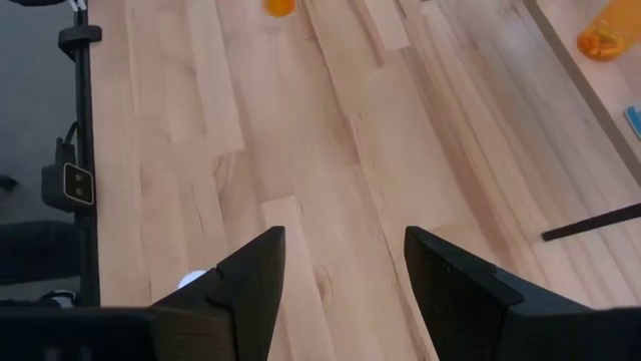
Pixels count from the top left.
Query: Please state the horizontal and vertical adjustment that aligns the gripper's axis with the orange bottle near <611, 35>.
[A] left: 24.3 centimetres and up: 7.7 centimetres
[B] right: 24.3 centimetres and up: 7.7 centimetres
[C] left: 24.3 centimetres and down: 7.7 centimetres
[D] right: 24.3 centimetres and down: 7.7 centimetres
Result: B
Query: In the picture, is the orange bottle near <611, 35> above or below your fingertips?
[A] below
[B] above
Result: B
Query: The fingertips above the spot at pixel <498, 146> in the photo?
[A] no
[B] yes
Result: A
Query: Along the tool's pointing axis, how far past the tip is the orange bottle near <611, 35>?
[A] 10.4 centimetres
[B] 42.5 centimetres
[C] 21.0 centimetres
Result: C
